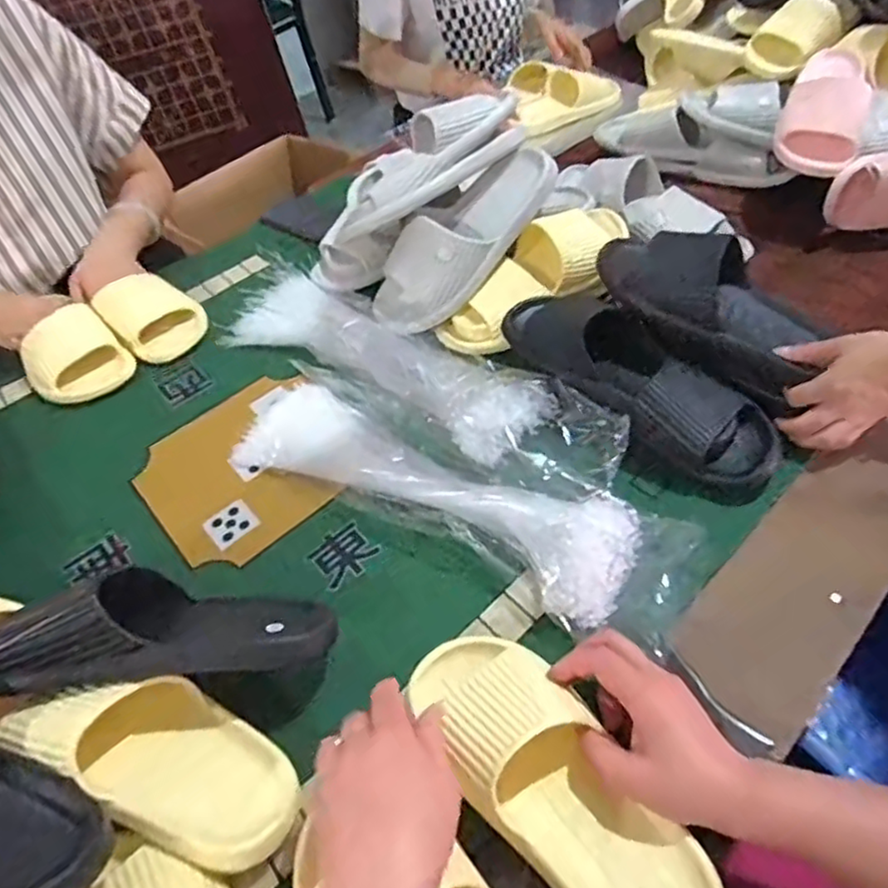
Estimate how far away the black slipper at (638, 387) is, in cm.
65.0
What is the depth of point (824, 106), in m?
0.831
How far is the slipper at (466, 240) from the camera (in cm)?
78.1
